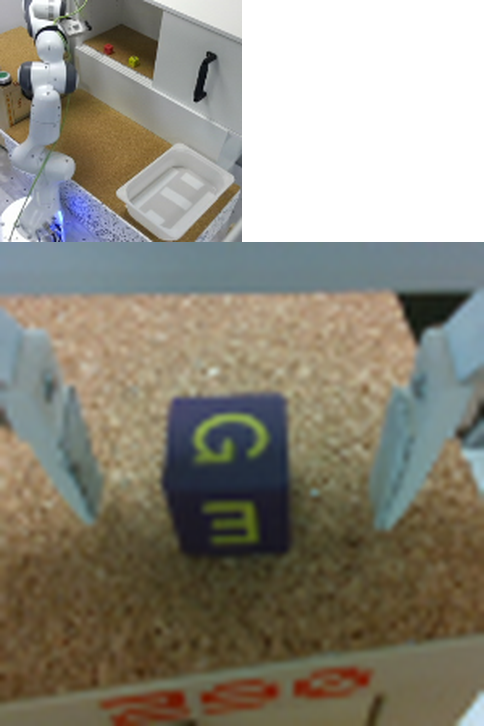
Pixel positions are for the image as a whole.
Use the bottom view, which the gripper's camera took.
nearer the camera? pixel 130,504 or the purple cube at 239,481 purple cube at 239,481
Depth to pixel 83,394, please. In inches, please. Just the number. 8.8
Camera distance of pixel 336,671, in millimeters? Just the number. 173
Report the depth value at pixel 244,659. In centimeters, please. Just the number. 16.4
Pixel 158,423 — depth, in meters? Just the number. 0.214
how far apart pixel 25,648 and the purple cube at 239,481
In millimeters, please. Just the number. 75
